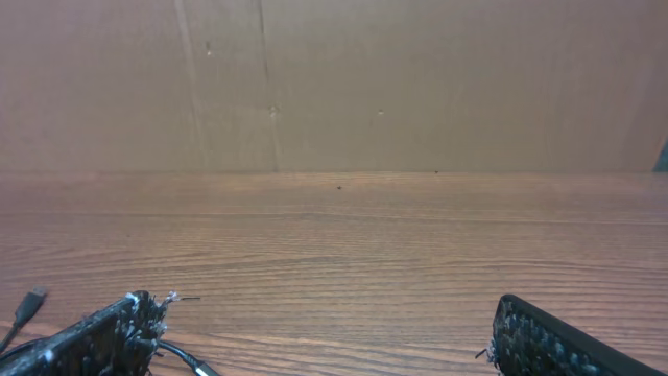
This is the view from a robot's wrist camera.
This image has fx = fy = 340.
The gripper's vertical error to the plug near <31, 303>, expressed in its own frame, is 0.19 m down.
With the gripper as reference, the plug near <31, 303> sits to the left.
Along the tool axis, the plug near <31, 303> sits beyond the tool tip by 0.20 m.
